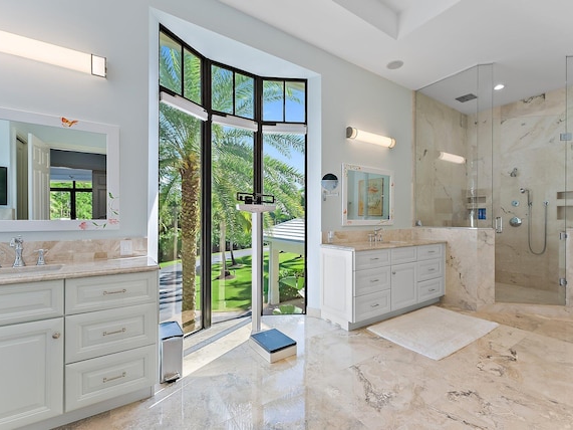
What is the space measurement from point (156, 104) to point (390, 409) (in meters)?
2.79

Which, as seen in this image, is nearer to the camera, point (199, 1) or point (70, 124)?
point (70, 124)

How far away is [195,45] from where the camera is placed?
9.17 feet

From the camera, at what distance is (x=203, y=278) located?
9.79 ft

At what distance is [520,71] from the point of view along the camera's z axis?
11.9 ft

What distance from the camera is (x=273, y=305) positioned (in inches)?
136

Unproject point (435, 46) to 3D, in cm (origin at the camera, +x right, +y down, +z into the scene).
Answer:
(165, -186, 315)

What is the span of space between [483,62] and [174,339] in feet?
14.6

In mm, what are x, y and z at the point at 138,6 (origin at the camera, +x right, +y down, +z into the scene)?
(-1109, -1573, 2257)

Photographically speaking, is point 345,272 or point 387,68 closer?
point 345,272

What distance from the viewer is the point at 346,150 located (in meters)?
3.52

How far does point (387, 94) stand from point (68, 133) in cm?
361

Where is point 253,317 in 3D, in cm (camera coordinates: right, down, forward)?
(-30, 97, 275)

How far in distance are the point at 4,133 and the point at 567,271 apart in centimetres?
545

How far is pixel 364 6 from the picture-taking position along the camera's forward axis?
8.94ft

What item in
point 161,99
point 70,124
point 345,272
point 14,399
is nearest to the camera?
point 14,399

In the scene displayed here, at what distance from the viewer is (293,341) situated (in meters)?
2.51

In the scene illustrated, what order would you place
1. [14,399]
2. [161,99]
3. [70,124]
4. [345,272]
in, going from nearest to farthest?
[14,399] → [70,124] → [161,99] → [345,272]

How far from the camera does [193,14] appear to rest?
2495 mm

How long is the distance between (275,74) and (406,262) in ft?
8.66

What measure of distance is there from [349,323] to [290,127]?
7.37 ft

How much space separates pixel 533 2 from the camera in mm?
2450

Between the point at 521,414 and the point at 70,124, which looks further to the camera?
the point at 70,124
